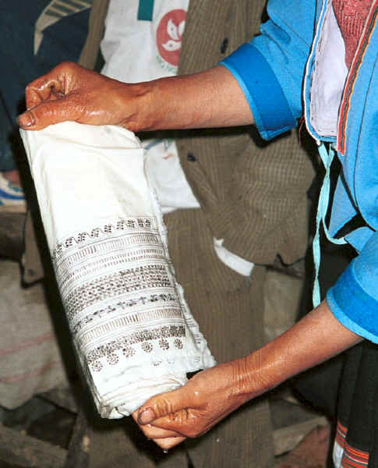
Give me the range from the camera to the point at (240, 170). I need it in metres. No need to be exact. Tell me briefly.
1.26 m from the camera.
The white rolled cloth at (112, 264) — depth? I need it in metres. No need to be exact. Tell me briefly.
Approximately 0.85 m.
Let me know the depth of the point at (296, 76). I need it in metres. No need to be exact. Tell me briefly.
0.97 m from the camera.
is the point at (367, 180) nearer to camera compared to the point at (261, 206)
yep
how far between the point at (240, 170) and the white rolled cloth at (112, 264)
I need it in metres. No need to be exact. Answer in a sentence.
I get 0.46 m.
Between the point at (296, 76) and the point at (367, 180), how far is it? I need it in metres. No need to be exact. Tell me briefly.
About 0.21 m apart.
